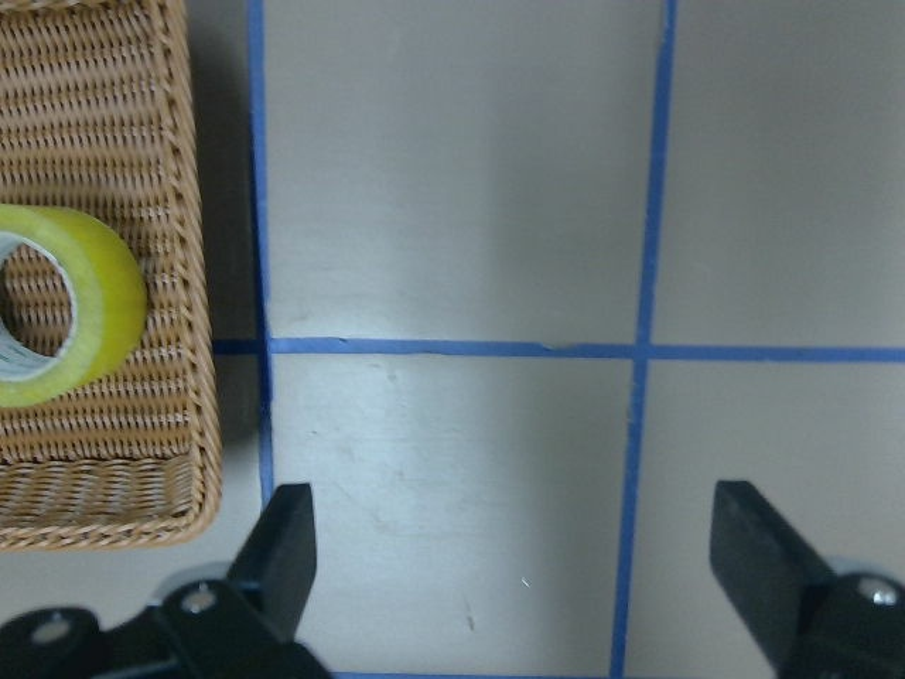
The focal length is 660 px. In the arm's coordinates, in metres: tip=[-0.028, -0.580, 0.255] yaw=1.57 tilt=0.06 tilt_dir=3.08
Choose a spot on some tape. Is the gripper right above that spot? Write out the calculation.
Tape: pixel (99, 269)
Going straight down, the gripper lands at: (490, 339)
Gap right in the image ≈ -0.210 m
Gap up in the image ≈ 0.050 m
Image right, in the arm's axes = (cos(yaw), sin(yaw)) = (cos(1.57), sin(1.57)) = (0.001, 1.000)
Image up, in the arm's axes = (-sin(yaw), cos(yaw)) = (-1.000, 0.001)
Move = gap right × image right + gap up × image up = -0.210 × (0.001, 1.000) + 0.050 × (-1.000, 0.001) = (-0.050, -0.210) m
New position = tip + move = (-0.028, -0.580) + (-0.050, -0.210) = (-0.078, -0.790) m
Distance to move = √((-0.050)² + (-0.210)²) = 0.216 m
Lined up (within 0.02 m)? 0.216 ≥ 0.02, so no
